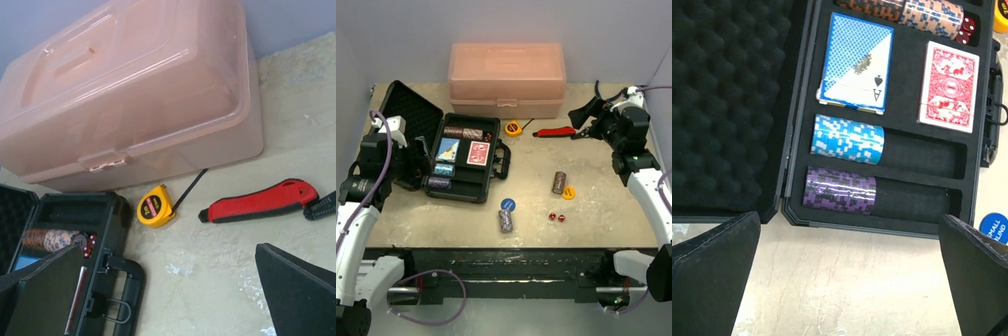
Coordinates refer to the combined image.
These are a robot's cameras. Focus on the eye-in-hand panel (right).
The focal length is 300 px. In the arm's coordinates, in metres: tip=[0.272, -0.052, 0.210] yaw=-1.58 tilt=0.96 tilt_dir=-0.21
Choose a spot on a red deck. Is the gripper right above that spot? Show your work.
Red deck: at (949, 85)
Going straight down, the gripper lands at: (813, 208)
Offset right in the picture ≈ 0.144 m
Offset up in the picture ≈ 0.134 m
Picture right, in the arm's axes = (cos(yaw), sin(yaw)) = (cos(-1.58), sin(-1.58)) = (-0.009, -1.000)
Picture up, in the arm's axes = (-sin(yaw), cos(yaw)) = (1.000, -0.009)
Move = offset right × picture right + offset up × picture up = 0.144 × (-0.009, -1.000) + 0.134 × (1.000, -0.009) = (0.133, -0.145) m
Target = tip + move = (0.272, -0.052) + (0.133, -0.145) = (0.405, -0.197) m
Distance to move = √(0.133² + (-0.145)²) = 0.197 m
Lined up (within 0.02 m)? 0.197 ≥ 0.02, so no
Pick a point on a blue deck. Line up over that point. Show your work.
Blue deck: at (856, 62)
Going straight down, the gripper lands at: (813, 208)
Offset right in the picture ≈ 0.039 m
Offset up in the picture ≈ 0.145 m
Picture right, in the arm's axes = (cos(yaw), sin(yaw)) = (cos(-1.58), sin(-1.58)) = (-0.009, -1.000)
Picture up, in the arm's axes = (-sin(yaw), cos(yaw)) = (1.000, -0.009)
Move = offset right × picture right + offset up × picture up = 0.039 × (-0.009, -1.000) + 0.145 × (1.000, -0.009) = (0.145, -0.040) m
Target = tip + move = (0.272, -0.052) + (0.145, -0.040) = (0.417, -0.092) m
Distance to move = √(0.145² + (-0.040)²) = 0.150 m
Lined up to begin with (within 0.02 m)? 0.150 ≥ 0.02, so no
